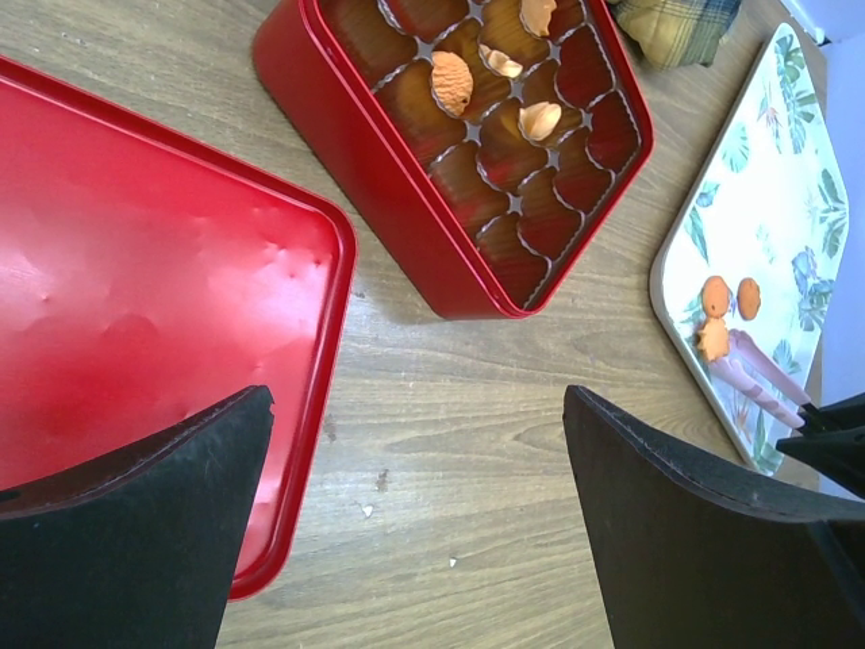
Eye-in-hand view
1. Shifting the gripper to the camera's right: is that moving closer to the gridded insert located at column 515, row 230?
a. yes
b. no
a.
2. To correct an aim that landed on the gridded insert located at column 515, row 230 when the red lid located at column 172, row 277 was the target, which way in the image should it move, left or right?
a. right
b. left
b.
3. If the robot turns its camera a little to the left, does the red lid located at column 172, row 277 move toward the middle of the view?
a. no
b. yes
b.
